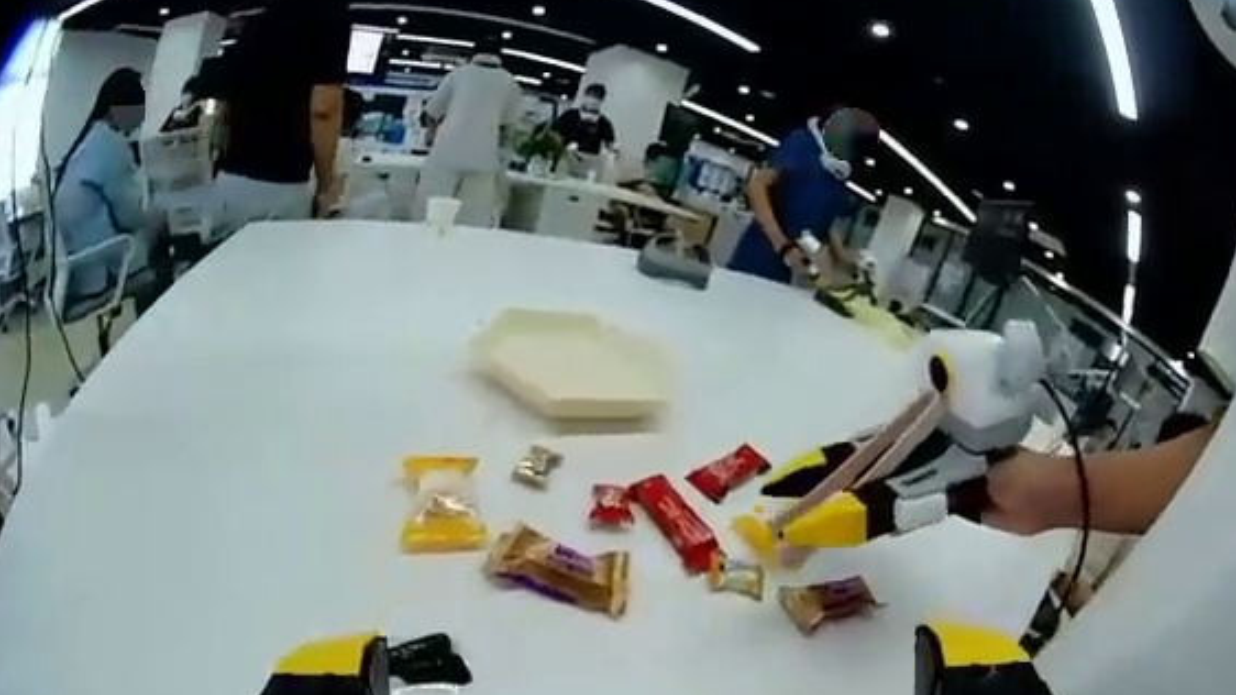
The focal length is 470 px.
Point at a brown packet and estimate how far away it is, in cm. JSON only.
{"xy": [526, 559], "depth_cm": 24.6}
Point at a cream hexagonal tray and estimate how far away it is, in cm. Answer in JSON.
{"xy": [570, 363], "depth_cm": 49.8}
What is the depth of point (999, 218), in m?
1.51
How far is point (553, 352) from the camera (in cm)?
50.5
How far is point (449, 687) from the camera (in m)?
0.18
